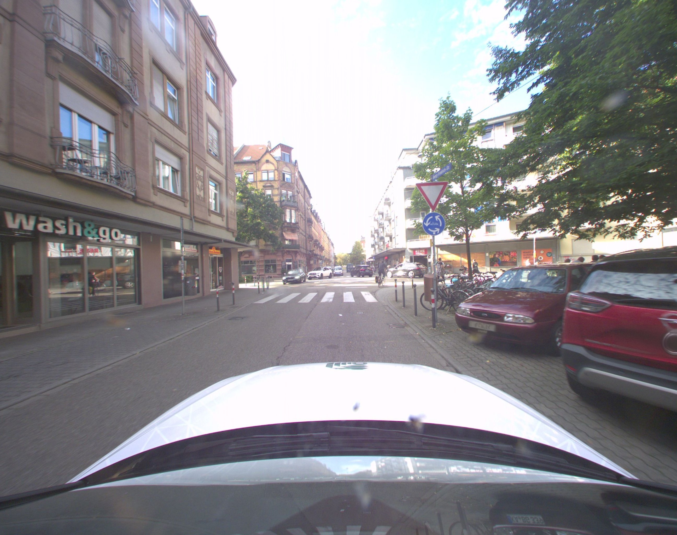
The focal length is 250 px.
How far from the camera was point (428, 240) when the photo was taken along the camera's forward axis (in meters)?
32.7

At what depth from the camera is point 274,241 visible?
35060 millimetres

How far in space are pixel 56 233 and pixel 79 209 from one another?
0.82m

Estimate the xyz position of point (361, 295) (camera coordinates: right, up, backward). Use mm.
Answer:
(925, -1496, -13153)

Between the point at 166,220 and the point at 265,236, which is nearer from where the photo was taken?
the point at 166,220

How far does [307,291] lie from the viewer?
51.9ft

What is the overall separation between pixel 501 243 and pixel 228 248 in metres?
28.6

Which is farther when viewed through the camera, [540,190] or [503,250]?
[503,250]

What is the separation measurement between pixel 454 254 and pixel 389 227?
49.5 ft

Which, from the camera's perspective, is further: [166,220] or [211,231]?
[211,231]

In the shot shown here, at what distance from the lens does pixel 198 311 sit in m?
9.09

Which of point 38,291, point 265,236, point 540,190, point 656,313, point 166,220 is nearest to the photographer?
point 656,313

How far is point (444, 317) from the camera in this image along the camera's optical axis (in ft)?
22.1

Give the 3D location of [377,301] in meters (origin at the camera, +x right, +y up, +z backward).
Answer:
(1.48, -1.50, -11.01)

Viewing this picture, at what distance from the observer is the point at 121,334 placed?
6.06 m

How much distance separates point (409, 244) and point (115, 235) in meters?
30.3

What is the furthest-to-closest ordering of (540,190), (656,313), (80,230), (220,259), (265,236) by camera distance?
1. (265,236)
2. (220,259)
3. (80,230)
4. (540,190)
5. (656,313)

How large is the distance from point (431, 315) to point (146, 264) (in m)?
10.8

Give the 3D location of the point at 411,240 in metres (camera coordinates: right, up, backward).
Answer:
(9.40, 3.38, -34.80)

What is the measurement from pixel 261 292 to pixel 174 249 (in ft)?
18.0

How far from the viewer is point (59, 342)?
18.2ft

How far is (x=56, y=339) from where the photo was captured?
223 inches

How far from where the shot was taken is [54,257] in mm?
7216
